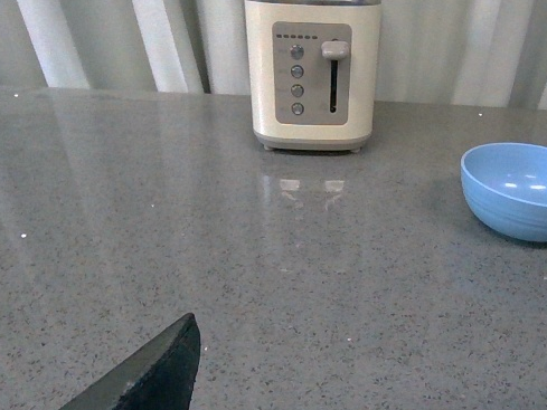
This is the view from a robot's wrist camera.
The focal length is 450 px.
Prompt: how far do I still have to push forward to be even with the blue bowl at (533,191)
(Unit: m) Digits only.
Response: 0.366

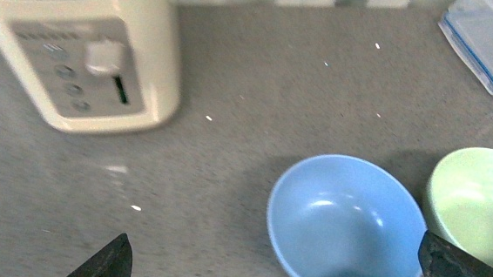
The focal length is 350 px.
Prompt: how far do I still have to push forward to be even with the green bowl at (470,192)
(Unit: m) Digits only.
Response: 0.252

